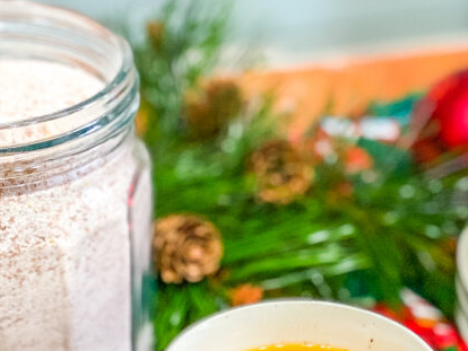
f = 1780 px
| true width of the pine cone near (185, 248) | 0.03 metres |
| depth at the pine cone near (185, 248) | 0.64 metres |
